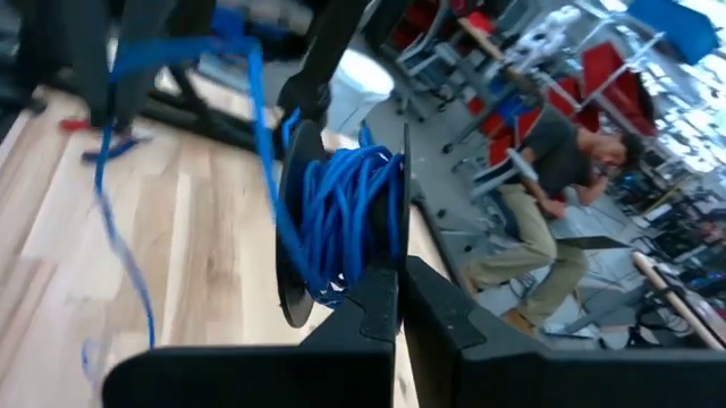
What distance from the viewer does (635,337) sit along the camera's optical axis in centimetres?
227.4

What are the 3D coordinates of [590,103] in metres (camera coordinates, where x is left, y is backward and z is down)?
(-1.693, -2.734, -0.770)

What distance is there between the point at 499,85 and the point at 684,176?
2.417 m

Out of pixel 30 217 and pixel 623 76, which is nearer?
pixel 30 217

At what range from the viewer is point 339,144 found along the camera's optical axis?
0.864m

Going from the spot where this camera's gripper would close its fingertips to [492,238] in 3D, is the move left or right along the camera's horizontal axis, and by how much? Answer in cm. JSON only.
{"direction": "right", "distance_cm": 80.9}

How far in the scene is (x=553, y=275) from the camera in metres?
2.105

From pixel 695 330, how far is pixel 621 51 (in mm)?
2027

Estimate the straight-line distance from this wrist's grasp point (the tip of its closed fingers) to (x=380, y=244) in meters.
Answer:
0.010

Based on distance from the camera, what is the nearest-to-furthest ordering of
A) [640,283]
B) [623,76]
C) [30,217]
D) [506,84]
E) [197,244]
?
1. [30,217]
2. [197,244]
3. [640,283]
4. [623,76]
5. [506,84]

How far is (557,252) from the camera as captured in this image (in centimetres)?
204.7

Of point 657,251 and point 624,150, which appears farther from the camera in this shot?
point 657,251

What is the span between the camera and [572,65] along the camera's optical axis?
302.4cm

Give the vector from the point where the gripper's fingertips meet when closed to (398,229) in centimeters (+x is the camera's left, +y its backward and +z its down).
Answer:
(0.0, -0.1, -1.1)

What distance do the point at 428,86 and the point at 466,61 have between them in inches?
17.52

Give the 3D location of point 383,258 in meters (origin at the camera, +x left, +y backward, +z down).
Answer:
(-0.005, -0.101, 0.014)

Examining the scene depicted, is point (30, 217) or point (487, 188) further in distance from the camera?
point (487, 188)

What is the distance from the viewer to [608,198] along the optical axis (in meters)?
4.409

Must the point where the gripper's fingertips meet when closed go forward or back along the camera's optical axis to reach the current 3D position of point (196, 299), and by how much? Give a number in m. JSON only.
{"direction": "forward", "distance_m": 0.313}

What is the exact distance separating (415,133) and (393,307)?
3591 mm

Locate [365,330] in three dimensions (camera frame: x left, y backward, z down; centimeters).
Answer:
(0.0, -6.2, 2.1)

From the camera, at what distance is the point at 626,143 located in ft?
7.069

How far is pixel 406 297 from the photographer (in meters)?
0.089

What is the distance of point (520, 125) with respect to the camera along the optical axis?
3.104 meters

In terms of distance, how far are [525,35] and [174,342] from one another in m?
3.614

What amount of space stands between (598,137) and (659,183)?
2.822 m

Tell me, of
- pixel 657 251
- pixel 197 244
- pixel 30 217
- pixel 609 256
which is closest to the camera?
pixel 30 217
